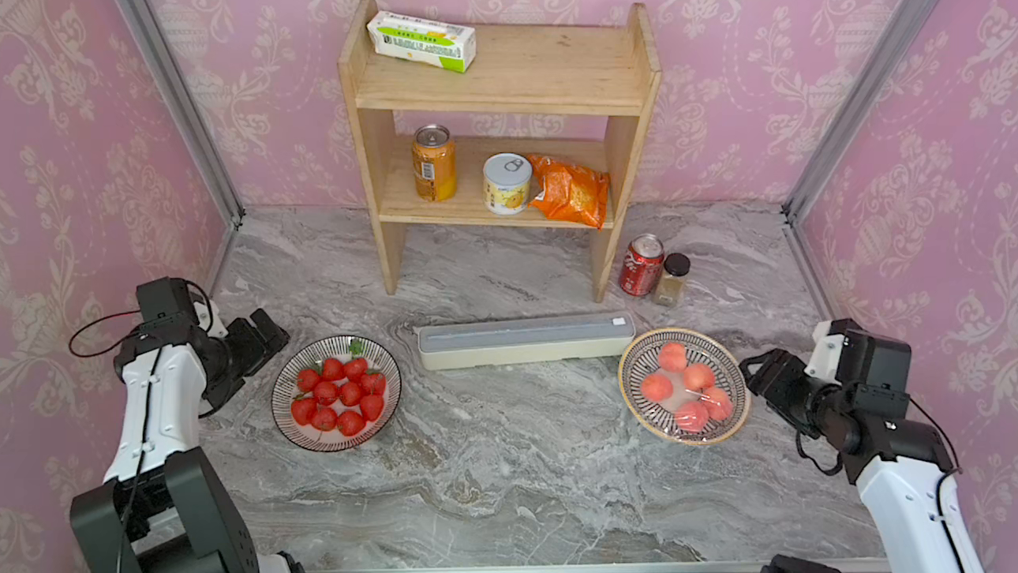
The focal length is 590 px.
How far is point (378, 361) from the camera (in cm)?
97.6
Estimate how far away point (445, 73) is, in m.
0.794
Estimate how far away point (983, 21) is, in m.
0.808
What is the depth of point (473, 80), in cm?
79.6
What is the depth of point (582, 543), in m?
0.819
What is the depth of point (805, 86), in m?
1.044
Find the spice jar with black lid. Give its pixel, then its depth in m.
(670, 293), 1.044 m
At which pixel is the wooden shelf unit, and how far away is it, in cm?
(503, 125), 110.5 cm
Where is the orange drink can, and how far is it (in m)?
(433, 153), 0.862 m
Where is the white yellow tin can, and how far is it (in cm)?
(507, 177), 90.2 cm
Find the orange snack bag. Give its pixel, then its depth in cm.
(568, 192), 89.1 cm
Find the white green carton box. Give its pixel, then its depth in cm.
(450, 46), 77.3 cm
